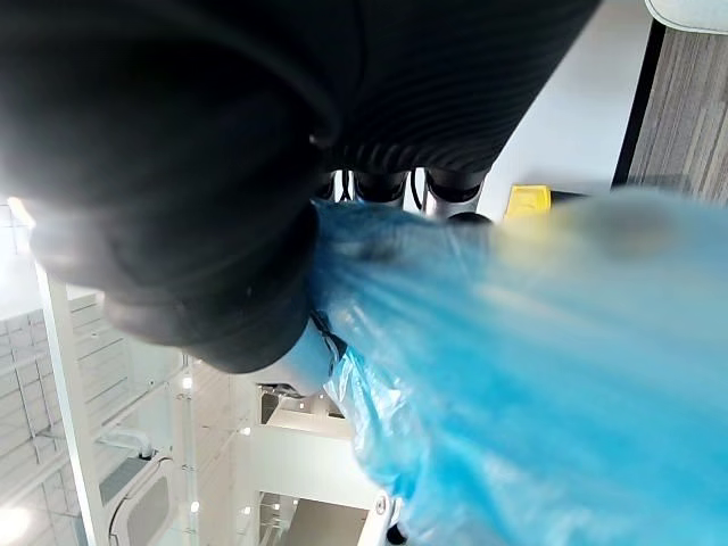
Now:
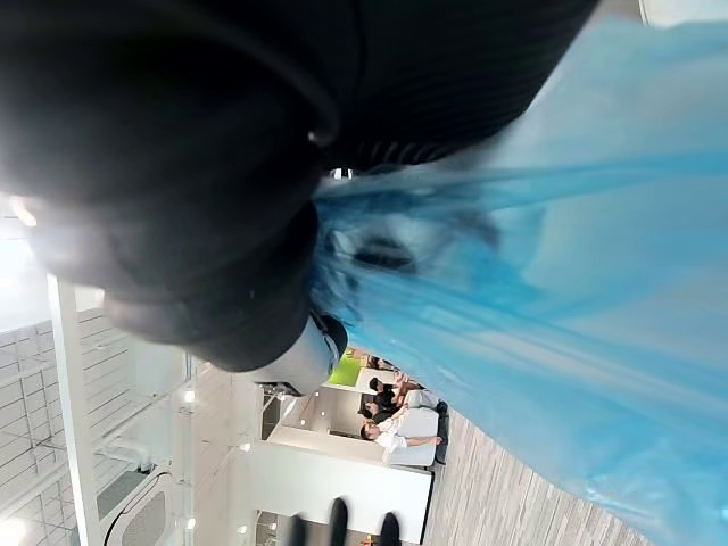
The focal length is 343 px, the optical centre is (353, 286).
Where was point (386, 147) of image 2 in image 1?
on the gripper
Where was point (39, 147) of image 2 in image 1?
on the gripper
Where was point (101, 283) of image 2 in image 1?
on the gripper
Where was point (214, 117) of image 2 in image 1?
on the gripper
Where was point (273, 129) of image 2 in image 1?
on the gripper
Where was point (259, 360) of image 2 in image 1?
on the gripper
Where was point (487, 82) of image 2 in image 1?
on the gripper
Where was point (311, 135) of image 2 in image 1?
on the gripper
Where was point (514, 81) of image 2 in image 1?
on the gripper
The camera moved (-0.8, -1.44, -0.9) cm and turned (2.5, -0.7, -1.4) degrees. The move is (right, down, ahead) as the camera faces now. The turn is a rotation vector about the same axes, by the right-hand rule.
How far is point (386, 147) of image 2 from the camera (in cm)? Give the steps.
Match in image 1: it moves with the camera, so can't triangulate
Estimated depth ≈ 6.5 cm
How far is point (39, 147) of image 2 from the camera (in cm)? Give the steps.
Match in image 1: it moves with the camera, so can't triangulate
Estimated depth ≈ 3.9 cm
